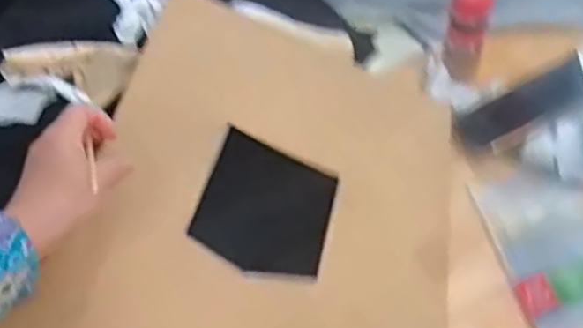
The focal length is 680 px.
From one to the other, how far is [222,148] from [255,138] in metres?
0.034

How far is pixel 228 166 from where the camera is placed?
59.5 cm

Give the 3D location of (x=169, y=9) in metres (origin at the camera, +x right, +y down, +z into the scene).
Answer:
(-0.116, -0.148, 0.642)

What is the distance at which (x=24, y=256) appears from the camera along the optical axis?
0.457 meters

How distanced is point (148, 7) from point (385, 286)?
0.344m

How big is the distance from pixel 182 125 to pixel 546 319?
0.341 metres

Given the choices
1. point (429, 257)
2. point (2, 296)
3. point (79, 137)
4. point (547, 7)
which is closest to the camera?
point (2, 296)

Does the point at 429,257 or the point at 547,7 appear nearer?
the point at 429,257

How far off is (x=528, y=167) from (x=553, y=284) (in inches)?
4.97

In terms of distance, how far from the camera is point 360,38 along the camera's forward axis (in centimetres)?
83.8

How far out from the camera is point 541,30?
0.791 meters

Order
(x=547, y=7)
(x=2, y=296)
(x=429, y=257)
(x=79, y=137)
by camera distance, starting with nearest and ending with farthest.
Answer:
(x=2, y=296)
(x=79, y=137)
(x=429, y=257)
(x=547, y=7)

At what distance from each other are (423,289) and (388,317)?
4.4 centimetres

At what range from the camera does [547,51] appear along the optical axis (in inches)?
30.42

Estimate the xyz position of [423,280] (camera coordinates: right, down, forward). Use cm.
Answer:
(11.1, 9.9, 57.6)

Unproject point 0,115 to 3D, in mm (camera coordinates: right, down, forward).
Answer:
(-265, -44, 607)

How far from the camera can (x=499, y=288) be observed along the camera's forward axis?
57.4 cm

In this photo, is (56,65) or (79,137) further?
(56,65)

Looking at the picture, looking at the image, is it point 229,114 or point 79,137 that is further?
point 229,114

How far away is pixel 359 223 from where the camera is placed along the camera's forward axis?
604 millimetres

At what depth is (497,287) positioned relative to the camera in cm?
57.5

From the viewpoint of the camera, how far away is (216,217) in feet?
1.876

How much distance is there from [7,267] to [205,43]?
27.5 centimetres
